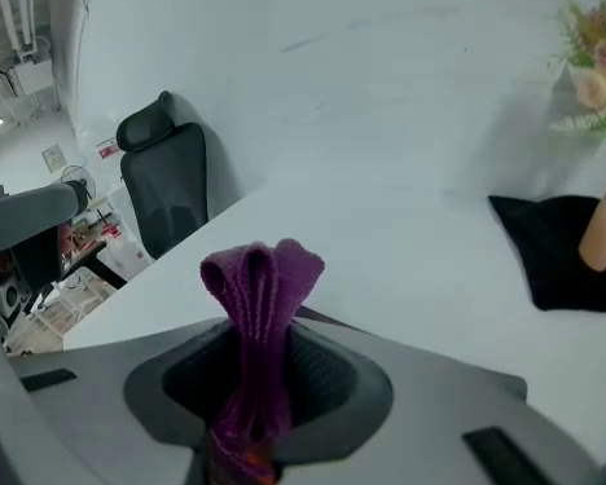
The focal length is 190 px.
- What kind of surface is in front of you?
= It is a plain white tabletop next to a white wall.
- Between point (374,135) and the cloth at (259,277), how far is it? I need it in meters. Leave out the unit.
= 0.36
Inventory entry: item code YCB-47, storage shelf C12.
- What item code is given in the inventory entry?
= YCB-47
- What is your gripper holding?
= A folded purple cloth
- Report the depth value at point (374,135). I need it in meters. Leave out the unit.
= 0.34
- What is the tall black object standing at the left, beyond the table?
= It is an office chair with a headrest.
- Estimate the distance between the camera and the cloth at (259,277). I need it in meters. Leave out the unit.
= 0.10
